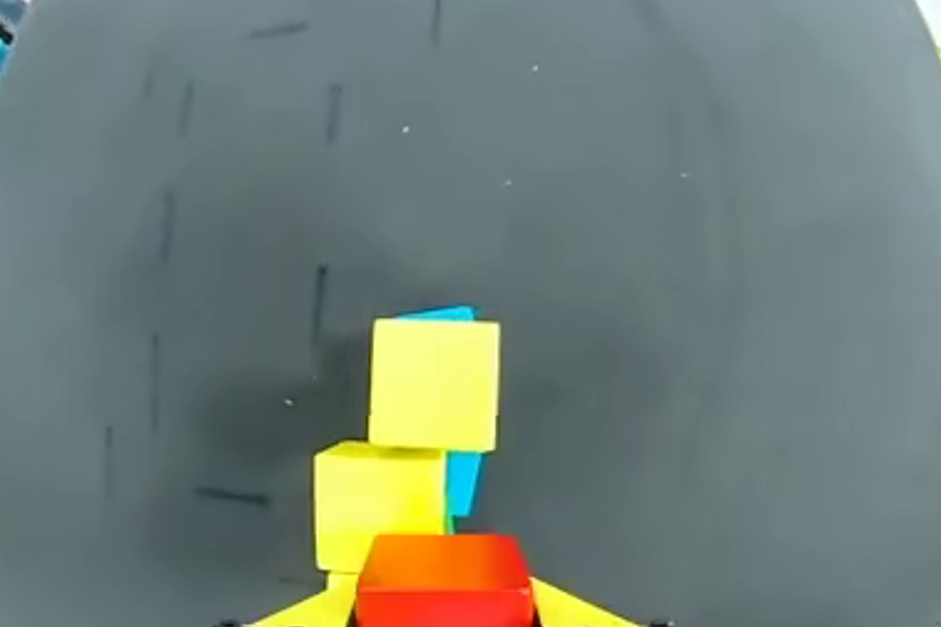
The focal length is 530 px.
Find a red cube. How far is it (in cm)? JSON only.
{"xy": [444, 598], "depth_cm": 9.0}
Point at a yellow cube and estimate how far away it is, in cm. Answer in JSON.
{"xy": [436, 369], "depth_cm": 12.3}
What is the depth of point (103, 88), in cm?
22.7
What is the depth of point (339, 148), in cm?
21.5
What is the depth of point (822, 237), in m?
0.195
